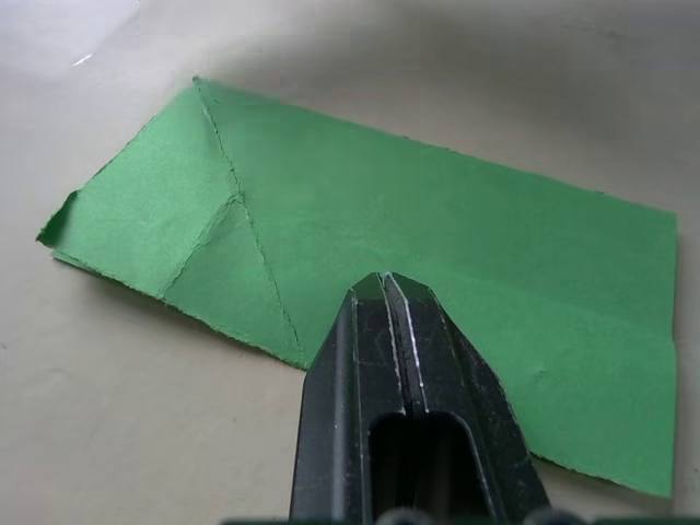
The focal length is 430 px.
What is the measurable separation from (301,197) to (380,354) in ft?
0.207

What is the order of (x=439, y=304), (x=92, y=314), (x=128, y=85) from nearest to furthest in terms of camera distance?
(x=439, y=304) → (x=92, y=314) → (x=128, y=85)

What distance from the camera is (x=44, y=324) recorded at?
97 millimetres

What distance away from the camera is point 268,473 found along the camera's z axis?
0.272ft

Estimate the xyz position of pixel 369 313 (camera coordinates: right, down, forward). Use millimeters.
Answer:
(3, 9, 74)

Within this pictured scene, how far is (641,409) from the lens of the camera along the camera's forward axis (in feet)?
0.290

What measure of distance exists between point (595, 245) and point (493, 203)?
0.027m

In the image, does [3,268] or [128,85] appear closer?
[3,268]

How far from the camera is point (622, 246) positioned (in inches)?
4.21

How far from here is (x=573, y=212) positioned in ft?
0.370

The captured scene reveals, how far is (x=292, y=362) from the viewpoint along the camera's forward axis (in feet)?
0.309

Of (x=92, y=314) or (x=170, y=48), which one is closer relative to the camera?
(x=92, y=314)

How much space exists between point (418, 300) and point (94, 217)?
0.278 feet

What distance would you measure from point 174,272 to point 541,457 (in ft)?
0.296

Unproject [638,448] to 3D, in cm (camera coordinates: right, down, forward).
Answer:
(5.7, 3.7, 8.5)

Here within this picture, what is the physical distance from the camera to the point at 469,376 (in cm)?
6.6

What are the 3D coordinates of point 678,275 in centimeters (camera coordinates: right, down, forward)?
(8.1, 0.3, 10.4)

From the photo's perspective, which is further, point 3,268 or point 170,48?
point 170,48

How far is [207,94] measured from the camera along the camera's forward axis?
0.447 feet

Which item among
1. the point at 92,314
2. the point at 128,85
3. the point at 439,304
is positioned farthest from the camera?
the point at 128,85

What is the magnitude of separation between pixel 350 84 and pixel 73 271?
0.316 ft

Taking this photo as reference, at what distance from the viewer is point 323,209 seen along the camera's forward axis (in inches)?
4.53

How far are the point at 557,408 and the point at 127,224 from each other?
108 mm
